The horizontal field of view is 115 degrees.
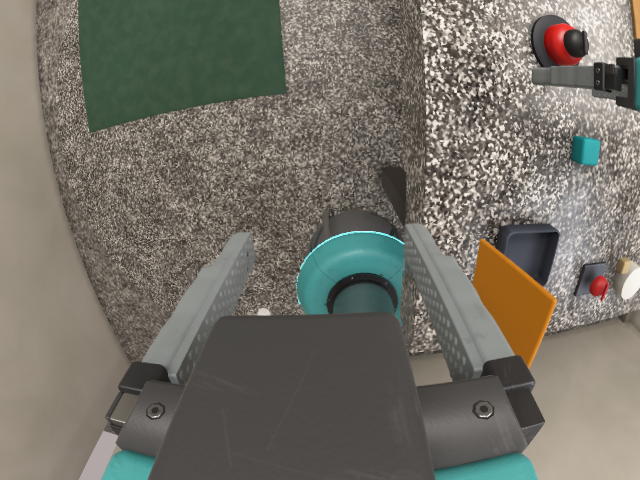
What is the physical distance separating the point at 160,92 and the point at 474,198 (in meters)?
1.096

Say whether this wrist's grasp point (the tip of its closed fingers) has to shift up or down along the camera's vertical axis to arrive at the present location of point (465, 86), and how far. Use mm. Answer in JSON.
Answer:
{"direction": "up", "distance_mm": 171}

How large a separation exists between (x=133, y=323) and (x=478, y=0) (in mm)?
1827

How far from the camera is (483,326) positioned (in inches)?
3.36

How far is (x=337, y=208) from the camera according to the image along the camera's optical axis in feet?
3.765

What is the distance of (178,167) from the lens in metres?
1.097

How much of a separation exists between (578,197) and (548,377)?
4.311ft

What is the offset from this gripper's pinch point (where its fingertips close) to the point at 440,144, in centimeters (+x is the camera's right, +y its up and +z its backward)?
(13.1, 10.8, -16.0)

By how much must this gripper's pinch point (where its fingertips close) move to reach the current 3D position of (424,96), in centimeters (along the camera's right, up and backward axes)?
(10.9, 15.7, -14.1)

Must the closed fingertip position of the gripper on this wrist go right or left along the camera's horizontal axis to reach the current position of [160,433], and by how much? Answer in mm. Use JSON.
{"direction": "left", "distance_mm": 36}

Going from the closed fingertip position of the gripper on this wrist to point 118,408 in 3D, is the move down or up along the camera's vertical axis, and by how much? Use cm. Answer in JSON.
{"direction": "down", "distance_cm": 4.2}

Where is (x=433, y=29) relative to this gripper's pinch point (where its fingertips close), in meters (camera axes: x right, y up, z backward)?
(0.117, 0.226, -0.105)

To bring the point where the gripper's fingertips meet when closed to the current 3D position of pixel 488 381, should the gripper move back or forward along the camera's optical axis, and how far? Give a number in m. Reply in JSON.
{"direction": "back", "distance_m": 0.112}

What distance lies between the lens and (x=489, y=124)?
314 mm

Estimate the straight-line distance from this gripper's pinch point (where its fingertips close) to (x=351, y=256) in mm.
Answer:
621

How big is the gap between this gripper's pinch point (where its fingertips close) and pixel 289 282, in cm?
114.5

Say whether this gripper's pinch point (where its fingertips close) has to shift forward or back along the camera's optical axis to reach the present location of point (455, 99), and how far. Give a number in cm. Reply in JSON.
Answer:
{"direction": "forward", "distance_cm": 13.7}

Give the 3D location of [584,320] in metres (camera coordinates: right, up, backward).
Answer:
(0.493, -0.150, -0.435)

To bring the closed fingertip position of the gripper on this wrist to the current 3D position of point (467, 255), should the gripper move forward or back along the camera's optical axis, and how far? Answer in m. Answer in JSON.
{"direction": "forward", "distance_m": 0.218}

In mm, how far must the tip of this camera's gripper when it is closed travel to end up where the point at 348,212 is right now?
834
